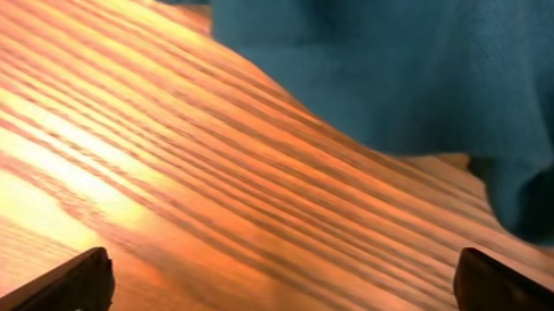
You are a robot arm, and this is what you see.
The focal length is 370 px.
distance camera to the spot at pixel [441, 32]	14.7 cm
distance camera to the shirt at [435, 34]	14.8 cm
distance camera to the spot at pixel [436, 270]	18.2 cm
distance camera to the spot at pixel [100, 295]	9.3 cm
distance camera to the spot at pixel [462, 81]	15.0 cm
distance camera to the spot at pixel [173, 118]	17.2 cm
